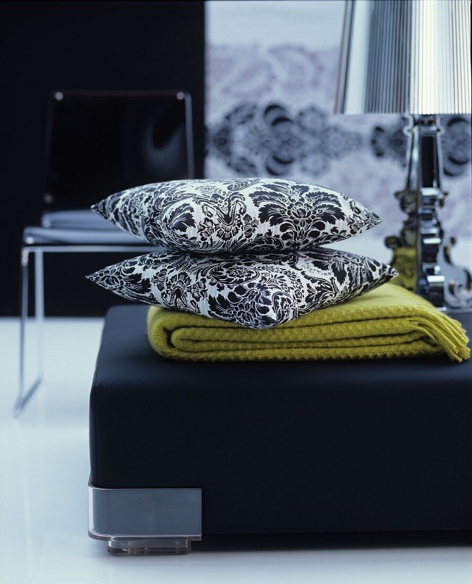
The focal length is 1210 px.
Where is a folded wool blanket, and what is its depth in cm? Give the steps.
Pixel: (318, 333)
Edges: (150, 340), (460, 326)
Apparent span = √((460 - 150)² + (340 - 326)²) = 310 px
True span ≈ 49.3 cm
Distance = focal length · true span / apparent span = 1210 · 49.3 / 310 = 192.4 cm
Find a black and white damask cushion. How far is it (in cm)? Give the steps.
Pixel: (244, 283)
Edges: (92, 281), (395, 274)
Apparent span = √((395 - 92)² + (281 - 274)²) = 303 px
True span ≈ 48.2 cm
Distance = focal length · true span / apparent span = 1210 · 48.2 / 303 = 192.5 cm
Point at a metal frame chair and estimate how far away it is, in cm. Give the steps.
Pixel: (69, 243)
Edges: (13, 412), (181, 92)
Apparent span = √((181 - 13)² + (412 - 92)²) = 361 px
True span ≈ 80.1 cm
Distance = focal length · true span / apparent span = 1210 · 80.1 / 361 = 268.5 cm
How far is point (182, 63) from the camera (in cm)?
369.1
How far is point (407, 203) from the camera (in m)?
2.462
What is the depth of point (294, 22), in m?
3.695
